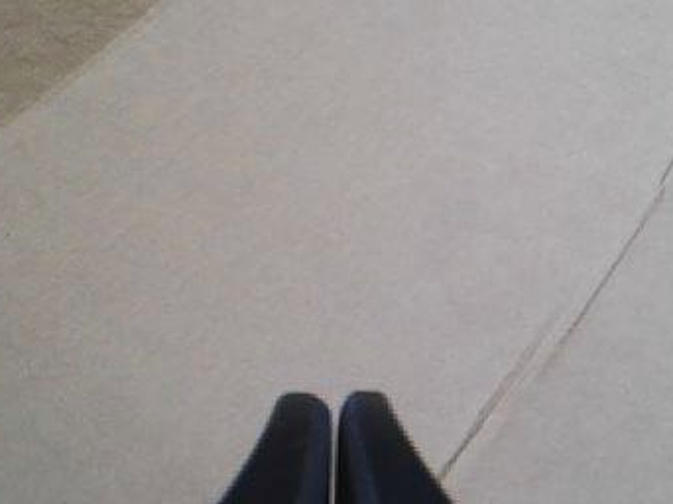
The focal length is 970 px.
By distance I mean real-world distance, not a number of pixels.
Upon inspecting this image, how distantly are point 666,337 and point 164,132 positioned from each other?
7.05 inches

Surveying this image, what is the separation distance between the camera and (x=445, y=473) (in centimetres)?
27.1

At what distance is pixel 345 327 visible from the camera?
29.7 cm

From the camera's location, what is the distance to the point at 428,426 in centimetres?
27.9

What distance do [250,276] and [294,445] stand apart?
0.677ft

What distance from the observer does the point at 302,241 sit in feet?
1.03

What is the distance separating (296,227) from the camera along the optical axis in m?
0.32

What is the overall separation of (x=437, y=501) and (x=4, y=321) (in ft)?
0.76

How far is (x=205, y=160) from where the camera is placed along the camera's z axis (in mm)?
334

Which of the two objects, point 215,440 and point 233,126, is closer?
point 215,440

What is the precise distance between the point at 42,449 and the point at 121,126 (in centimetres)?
12.1

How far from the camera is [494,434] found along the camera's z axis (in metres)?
0.28

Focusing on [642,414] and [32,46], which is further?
[32,46]

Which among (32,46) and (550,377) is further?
(32,46)

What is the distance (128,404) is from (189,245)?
2.26 inches

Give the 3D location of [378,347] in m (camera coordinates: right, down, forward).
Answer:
(0.013, 0.029, 0.293)

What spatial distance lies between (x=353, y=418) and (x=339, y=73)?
262 millimetres

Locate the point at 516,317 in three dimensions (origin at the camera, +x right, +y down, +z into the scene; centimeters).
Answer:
(5.5, 2.0, 29.9)

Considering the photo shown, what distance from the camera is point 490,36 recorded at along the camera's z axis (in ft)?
1.21

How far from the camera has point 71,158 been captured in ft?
1.10

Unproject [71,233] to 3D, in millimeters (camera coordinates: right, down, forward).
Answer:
(-87, -6, 316)
